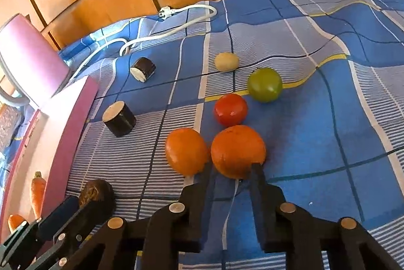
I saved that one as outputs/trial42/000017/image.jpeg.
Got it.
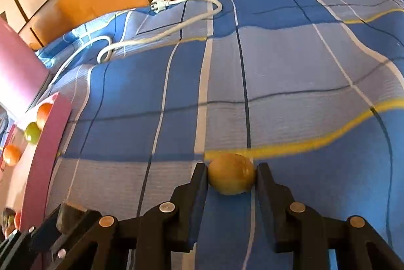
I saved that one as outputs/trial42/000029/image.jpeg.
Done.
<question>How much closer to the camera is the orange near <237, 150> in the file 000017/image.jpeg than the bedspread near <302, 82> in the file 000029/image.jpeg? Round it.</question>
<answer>4 cm</answer>
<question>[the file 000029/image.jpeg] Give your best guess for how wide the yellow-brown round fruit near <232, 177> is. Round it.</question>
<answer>About 3 cm</answer>
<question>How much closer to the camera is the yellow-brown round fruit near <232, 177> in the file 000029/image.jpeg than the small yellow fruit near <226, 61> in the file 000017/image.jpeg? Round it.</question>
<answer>12 cm</answer>
